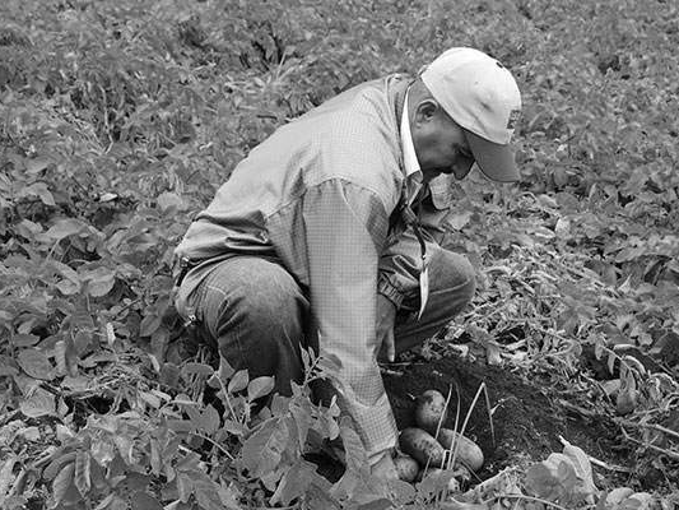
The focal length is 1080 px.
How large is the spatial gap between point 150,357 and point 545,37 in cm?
372

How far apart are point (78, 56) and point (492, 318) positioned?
2032 mm

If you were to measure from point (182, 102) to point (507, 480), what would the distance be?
2385 mm

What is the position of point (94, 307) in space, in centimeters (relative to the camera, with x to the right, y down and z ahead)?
(-68, 15, 299)

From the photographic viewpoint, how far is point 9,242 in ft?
10.6

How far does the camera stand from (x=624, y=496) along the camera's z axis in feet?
7.94

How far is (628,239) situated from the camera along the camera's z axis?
3.93m

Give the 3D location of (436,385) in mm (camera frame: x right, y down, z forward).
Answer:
(285, 384, 3181)

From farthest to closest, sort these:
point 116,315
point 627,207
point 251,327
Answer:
point 627,207 > point 116,315 > point 251,327

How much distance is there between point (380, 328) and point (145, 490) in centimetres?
85

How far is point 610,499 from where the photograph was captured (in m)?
2.41

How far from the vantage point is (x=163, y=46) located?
481 cm

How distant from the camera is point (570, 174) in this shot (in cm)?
442

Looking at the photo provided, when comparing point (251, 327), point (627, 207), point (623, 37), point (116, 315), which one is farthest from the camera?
point (623, 37)

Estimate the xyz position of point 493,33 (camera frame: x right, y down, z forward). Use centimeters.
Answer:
(82, -117, 573)

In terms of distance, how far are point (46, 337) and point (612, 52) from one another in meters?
3.84

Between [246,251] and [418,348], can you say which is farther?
[418,348]

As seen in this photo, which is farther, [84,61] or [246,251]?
[84,61]

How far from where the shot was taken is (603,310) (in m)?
3.49

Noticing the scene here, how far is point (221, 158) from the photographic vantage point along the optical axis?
388cm

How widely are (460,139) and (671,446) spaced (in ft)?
3.59

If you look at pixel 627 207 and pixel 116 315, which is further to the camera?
pixel 627 207

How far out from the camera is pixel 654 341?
3.33 m
